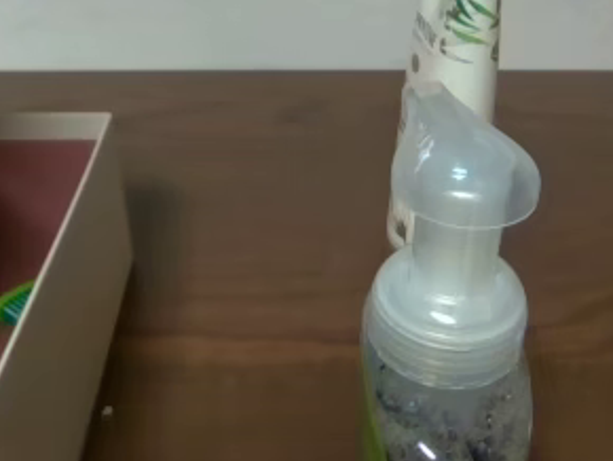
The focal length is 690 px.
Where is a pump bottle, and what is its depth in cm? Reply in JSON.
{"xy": [449, 356], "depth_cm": 16.2}
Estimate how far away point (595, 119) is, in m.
0.542
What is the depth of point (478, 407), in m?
0.164
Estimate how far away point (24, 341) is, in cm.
21.3
